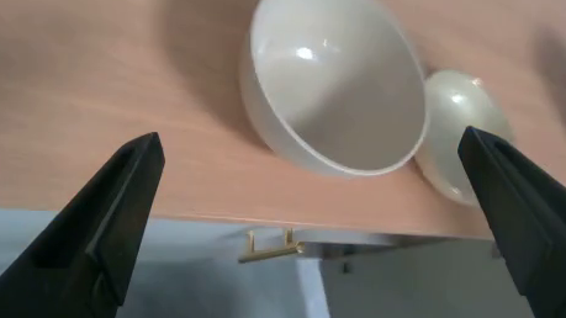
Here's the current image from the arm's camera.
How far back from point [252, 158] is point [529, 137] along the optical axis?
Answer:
The range offset of point [529, 137] beyond point [252, 158] is 0.206 metres.
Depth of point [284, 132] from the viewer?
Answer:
Along the camera's viewing axis, point [284, 132] is 0.218 metres out.
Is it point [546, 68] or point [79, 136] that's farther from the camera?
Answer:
When point [546, 68] and point [79, 136] are compared by camera distance, the farther is point [546, 68].
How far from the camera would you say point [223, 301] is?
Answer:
In camera coordinates, point [223, 301] has a depth of 1.019 metres.
